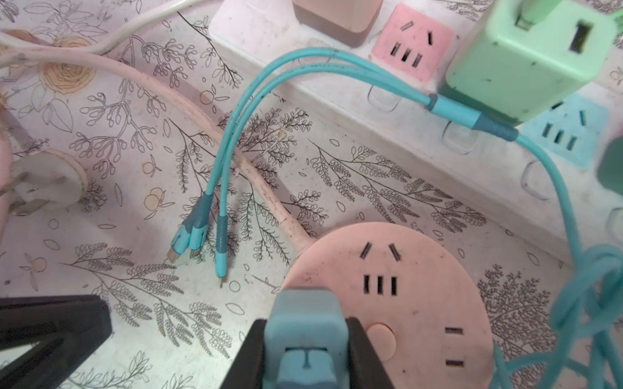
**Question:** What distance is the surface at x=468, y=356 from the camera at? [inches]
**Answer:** roughly 5 in

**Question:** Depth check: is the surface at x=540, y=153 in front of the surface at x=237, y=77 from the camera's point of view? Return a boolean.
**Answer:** true

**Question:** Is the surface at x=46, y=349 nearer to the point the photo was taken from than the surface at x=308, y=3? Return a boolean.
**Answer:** true

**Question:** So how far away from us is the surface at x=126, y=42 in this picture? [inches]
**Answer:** roughly 6 in

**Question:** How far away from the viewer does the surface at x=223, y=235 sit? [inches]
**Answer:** roughly 6 in

